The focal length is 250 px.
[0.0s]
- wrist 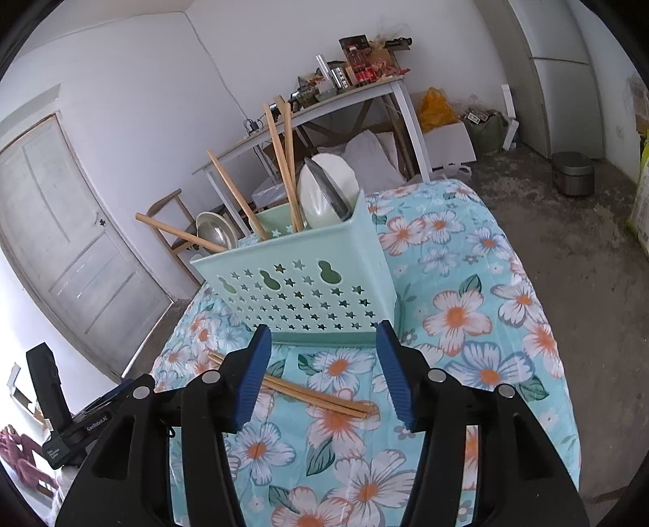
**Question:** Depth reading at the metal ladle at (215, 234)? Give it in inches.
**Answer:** The depth is 10.7 inches.

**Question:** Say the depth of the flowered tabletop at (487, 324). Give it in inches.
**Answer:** The depth is 7.3 inches.

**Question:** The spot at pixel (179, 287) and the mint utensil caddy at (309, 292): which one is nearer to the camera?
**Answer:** the mint utensil caddy at (309, 292)

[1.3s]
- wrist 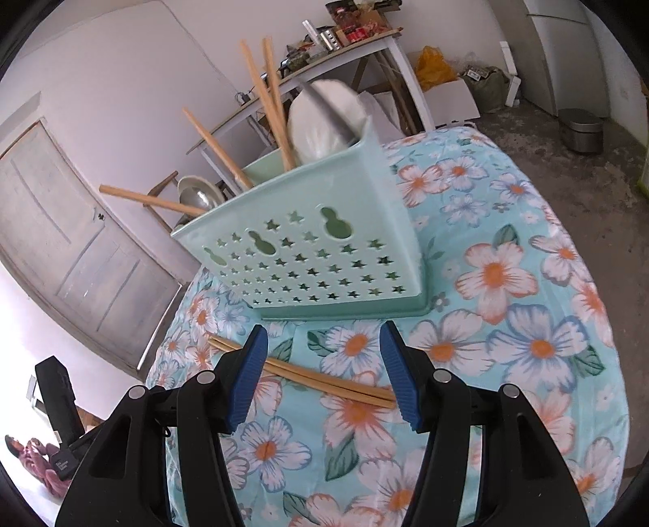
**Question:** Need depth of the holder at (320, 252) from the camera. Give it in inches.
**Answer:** About 6.3 inches from the camera.

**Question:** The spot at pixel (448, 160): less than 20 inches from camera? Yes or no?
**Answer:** Yes

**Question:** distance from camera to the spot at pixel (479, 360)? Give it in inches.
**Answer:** 5.1 inches.

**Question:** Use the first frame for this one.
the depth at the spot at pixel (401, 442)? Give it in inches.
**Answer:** Maybe 6.0 inches.

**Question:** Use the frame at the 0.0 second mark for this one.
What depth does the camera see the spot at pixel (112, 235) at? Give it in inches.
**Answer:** The camera is 52.9 inches from the spot at pixel (112, 235).

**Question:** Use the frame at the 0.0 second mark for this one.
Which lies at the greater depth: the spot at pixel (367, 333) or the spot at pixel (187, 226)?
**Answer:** That's the spot at pixel (187, 226).

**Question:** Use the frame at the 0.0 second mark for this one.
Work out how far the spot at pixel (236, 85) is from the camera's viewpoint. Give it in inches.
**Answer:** Looks like 78.2 inches.

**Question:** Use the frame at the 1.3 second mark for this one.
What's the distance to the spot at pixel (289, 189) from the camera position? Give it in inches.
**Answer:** Depth: 4.9 inches.

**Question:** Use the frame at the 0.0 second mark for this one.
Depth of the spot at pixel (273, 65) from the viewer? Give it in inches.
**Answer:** Approximately 68.6 inches.

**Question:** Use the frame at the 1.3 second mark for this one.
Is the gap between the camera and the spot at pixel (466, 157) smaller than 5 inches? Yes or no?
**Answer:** No

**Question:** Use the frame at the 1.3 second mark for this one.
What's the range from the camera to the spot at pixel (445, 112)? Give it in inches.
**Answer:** That's 48.9 inches.

